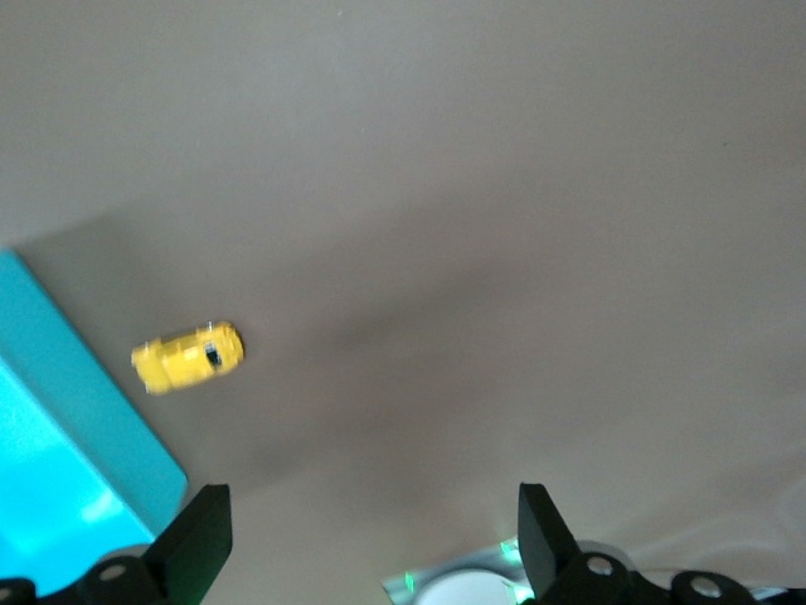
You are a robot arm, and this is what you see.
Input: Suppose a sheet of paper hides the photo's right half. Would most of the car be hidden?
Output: No
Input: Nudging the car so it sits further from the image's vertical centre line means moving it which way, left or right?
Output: Left
